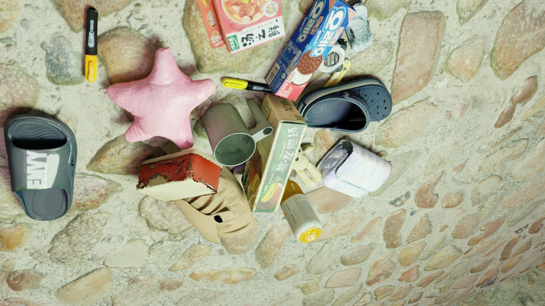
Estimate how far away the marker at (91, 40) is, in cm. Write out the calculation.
Edge pixels: (91, 7), (90, 82)
Actual span parallel to the image plane ≈ 11.8 cm
Span in the image = √((91 - 90)² + (82 - 7)²) = 75 px
Focal length ≈ 390 px
Distance = focal length · actual span / span in the image = 390 · 11.8 / 75 = 61.4 cm
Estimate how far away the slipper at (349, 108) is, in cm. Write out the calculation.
Edge pixels: (302, 117), (390, 94)
Actual span parallel to the image plane ≈ 19.8 cm
Span in the image = √((390 - 302)² + (117 - 94)²) = 91 px
Distance = focal length · actual span / span in the image = 390 · 19.8 / 91 = 84.9 cm
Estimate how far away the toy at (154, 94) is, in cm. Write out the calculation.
Edge pixels: (105, 89), (215, 88)
Actual span parallel to the image plane ≈ 19.4 cm
Span in the image = √((215 - 105)² + (89 - 88)²) = 110 px
Distance = focal length · actual span / span in the image = 390 · 19.4 / 110 = 68.8 cm
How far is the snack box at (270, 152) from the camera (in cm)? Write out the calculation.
Edge pixels: (288, 100), (257, 212)
Actual span parallel to the image plane ≈ 24.9 cm
Span in the image = √((288 - 257)² + (212 - 100)²) = 116 px
Distance = focal length · actual span / span in the image = 390 · 24.9 / 116 = 83.7 cm
